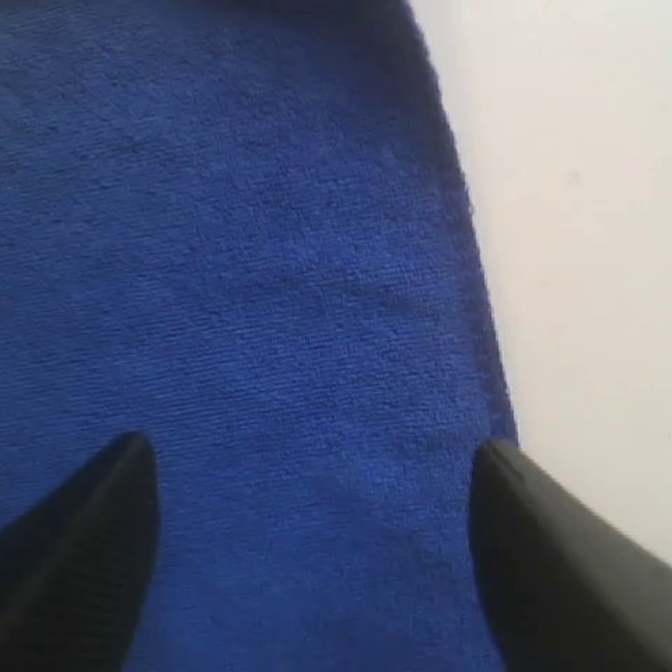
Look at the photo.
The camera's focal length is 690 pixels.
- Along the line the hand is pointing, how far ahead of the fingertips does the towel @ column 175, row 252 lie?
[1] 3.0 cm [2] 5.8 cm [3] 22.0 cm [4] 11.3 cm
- [2] 5.8 cm
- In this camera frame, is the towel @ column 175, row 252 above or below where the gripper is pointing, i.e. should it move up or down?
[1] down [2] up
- [2] up
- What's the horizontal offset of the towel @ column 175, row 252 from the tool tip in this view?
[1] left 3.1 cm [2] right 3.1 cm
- [1] left 3.1 cm
